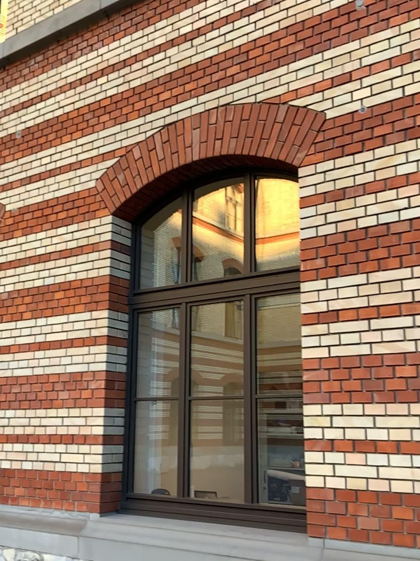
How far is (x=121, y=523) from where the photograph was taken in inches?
181

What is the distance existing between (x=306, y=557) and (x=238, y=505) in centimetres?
92

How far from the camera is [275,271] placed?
4.67 metres

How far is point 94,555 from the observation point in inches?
181

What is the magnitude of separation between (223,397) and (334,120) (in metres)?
2.08

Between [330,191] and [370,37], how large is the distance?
3.38ft

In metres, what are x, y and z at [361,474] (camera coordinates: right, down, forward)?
(0.87, 1.12, 3.75)

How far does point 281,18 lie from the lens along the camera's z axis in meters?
4.75

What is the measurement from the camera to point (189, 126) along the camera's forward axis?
16.4ft

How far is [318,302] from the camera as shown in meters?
4.11

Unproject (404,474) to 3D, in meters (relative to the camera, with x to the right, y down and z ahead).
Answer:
(1.08, 1.07, 3.61)

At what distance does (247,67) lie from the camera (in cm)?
482

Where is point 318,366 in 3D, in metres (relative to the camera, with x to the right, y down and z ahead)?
(0.67, 0.53, 4.02)

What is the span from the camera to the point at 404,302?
150 inches

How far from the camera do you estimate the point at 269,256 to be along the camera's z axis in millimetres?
4726

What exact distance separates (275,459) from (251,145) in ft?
7.18
